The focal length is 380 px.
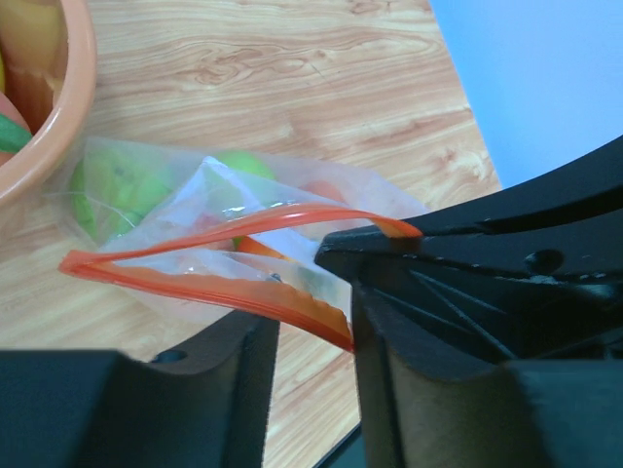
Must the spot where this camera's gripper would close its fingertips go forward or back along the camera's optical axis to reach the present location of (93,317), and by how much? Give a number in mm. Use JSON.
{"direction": "forward", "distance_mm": 113}

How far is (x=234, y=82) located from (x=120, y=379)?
36.5 cm

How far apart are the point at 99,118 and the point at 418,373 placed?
1.021ft

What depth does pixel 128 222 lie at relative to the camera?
26.7cm

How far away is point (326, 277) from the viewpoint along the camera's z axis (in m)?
0.165

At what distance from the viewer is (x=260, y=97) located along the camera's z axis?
1.226 ft

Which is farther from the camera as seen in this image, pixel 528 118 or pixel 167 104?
pixel 528 118

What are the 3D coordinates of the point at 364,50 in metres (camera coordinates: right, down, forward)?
(0.058, -0.234, 0.475)

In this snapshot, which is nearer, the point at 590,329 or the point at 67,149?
the point at 590,329

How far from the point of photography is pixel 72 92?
0.419ft

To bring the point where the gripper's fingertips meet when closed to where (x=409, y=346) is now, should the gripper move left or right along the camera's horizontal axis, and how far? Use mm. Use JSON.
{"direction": "right", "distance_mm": 21}

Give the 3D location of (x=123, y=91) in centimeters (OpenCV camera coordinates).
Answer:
(-15.6, -11.6, 30.1)

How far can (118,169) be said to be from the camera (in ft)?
0.915

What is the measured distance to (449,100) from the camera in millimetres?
561

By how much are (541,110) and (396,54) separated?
0.832ft

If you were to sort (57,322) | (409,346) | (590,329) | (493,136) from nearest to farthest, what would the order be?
1. (409,346)
2. (590,329)
3. (57,322)
4. (493,136)

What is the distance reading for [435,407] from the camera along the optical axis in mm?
49

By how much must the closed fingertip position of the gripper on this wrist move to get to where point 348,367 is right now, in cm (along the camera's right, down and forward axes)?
(3.1, 10.9, 22.7)

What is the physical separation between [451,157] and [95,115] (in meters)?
0.439

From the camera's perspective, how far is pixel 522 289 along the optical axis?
4.51 inches

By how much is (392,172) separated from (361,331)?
0.368 metres

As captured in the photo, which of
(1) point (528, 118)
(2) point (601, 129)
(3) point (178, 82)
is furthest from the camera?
(1) point (528, 118)

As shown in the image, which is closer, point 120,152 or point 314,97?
point 120,152

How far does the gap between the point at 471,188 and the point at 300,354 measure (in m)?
0.363

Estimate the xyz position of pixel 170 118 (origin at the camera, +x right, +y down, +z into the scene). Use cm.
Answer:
(-12.4, -10.0, 31.9)

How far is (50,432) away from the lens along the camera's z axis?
29 mm

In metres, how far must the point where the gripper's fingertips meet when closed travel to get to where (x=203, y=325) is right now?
0.187
